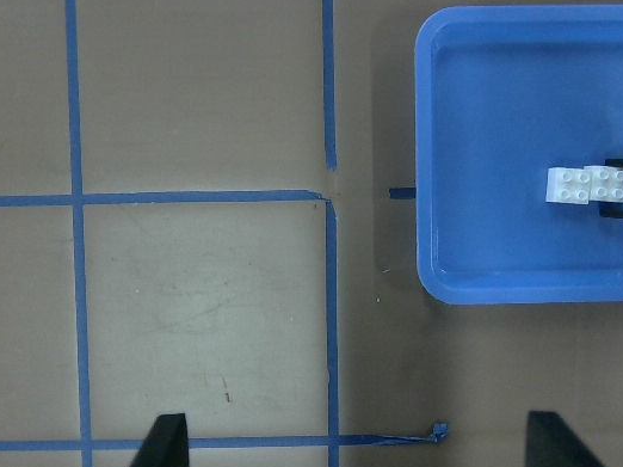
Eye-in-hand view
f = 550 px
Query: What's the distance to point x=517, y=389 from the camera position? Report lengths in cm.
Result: 53.7 centimeters.
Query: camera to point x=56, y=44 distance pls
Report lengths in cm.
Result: 51.2 centimeters.
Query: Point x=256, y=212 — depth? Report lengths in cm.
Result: 52.4 centimeters.
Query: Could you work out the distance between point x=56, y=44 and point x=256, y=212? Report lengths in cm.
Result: 24.1 centimeters.
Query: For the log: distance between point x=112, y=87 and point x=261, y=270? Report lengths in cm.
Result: 22.0 centimeters.
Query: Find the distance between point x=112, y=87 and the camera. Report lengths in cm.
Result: 51.5 centimeters.
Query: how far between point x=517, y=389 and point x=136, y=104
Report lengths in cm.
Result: 45.4 centimeters.
